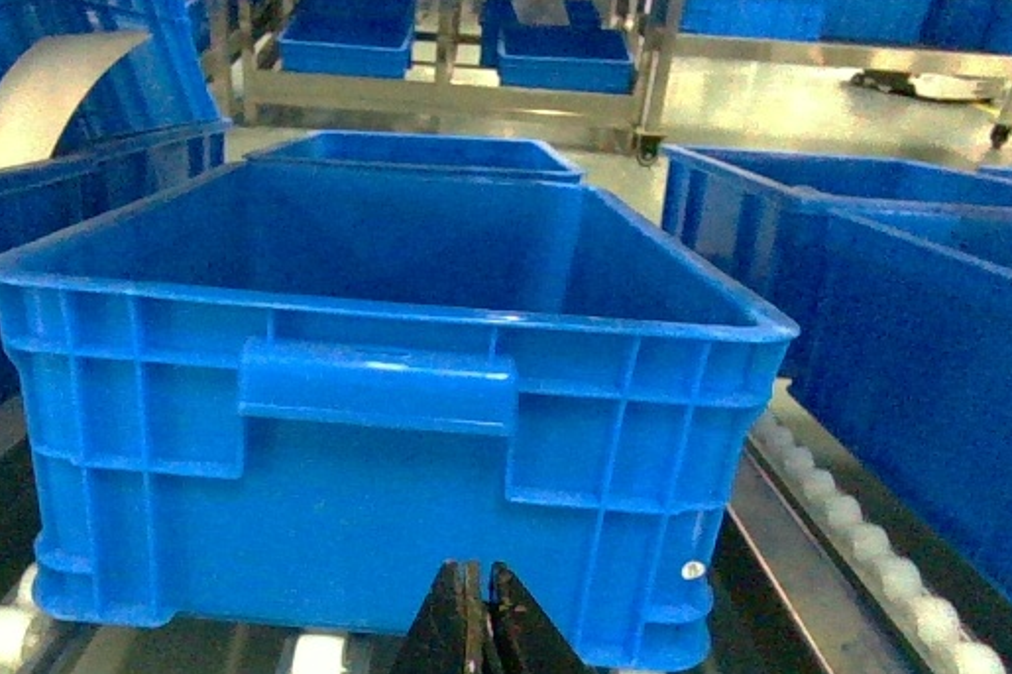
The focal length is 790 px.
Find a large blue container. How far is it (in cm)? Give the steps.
Pixel: (311, 382)
Edges: (23, 376), (744, 437)
Apparent size = √((744 - 23)² + (437 - 376)²) = 724 px
Physical size ≈ 29.4 cm
Depth = focal length × physical size / apparent size = 790 × 29.4 / 724 = 32.1 cm
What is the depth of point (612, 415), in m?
0.312
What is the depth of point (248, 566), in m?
0.355
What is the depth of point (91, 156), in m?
0.694
